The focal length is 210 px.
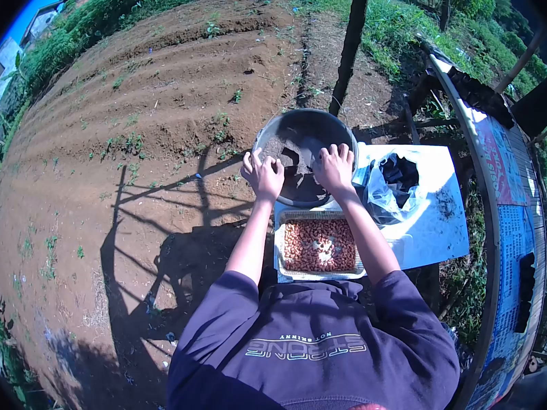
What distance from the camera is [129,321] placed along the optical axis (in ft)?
3.675

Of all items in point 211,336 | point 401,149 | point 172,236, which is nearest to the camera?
point 211,336

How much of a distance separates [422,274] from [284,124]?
127.8 cm

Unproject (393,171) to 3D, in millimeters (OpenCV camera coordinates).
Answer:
(392, -113, 604)

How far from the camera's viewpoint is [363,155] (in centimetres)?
70.1

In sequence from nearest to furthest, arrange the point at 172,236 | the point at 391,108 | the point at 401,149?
the point at 401,149
the point at 172,236
the point at 391,108

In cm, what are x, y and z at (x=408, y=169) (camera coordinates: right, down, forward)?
(45.2, -12.4, 59.6)

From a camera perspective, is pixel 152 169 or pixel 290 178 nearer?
pixel 290 178

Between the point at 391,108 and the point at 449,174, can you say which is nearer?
the point at 449,174

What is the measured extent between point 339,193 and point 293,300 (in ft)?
0.810

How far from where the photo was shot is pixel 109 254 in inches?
48.02

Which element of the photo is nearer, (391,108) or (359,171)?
(359,171)

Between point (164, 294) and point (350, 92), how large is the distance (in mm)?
2117

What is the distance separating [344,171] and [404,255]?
42.5 centimetres

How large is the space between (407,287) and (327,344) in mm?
180

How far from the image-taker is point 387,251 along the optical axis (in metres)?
0.364

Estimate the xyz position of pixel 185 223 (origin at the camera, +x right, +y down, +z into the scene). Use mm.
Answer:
(-571, 116, 1274)

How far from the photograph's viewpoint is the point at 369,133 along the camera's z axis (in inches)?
57.57

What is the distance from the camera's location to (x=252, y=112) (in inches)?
58.81

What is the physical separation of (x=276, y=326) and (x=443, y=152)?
90.3 cm

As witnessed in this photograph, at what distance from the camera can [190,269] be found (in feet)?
3.955

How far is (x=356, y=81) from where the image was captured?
155.2cm

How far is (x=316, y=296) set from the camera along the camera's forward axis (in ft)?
1.274
